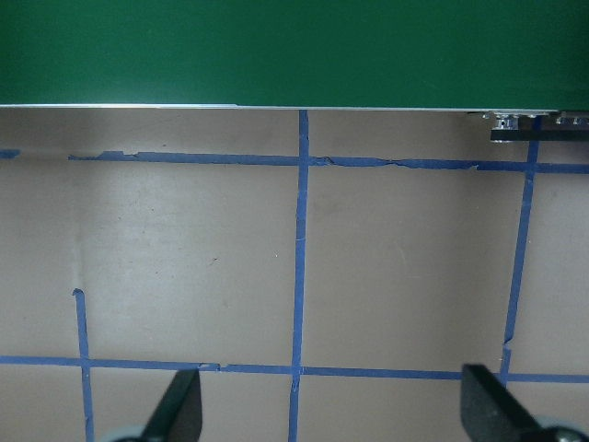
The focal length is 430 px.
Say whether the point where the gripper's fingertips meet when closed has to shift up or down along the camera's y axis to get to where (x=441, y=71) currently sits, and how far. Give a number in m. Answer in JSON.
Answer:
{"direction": "up", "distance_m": 0.185}

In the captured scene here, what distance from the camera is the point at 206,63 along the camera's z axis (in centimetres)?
36.8

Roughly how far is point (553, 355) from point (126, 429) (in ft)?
1.668

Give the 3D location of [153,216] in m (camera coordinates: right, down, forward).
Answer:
(-0.156, -0.005, 0.466)

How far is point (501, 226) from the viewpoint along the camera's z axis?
1.510 feet

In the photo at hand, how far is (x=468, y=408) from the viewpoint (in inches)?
5.45

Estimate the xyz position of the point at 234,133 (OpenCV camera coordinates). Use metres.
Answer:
(-0.065, -0.091, 0.448)

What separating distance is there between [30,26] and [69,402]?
0.413 meters

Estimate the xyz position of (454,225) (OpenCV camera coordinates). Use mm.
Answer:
(170, 4, 461)

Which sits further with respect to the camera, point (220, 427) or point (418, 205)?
point (220, 427)

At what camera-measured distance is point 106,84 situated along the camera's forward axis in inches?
14.62

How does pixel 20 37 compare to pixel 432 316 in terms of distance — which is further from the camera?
pixel 432 316

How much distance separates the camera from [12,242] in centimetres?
47.4

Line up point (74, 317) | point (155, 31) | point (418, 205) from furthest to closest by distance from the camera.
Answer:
point (74, 317) → point (418, 205) → point (155, 31)

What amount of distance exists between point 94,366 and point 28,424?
118 mm

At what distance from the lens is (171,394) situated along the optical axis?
0.126m

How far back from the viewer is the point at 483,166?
44.9 cm

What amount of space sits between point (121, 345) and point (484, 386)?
0.458m

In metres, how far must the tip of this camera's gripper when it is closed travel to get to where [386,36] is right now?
0.301

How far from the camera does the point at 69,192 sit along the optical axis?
1.519 feet

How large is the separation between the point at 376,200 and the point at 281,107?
0.153 metres

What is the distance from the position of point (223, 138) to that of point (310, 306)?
207 mm

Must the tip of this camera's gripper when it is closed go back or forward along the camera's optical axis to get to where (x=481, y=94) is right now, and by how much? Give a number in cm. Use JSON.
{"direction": "forward", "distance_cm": 20.5}

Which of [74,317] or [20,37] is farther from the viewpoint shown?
[74,317]

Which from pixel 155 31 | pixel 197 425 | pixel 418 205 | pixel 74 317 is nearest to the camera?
pixel 197 425

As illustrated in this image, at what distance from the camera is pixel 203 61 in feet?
1.206

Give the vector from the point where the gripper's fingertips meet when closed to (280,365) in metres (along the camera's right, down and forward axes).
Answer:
(-0.031, 0.109, 0.335)
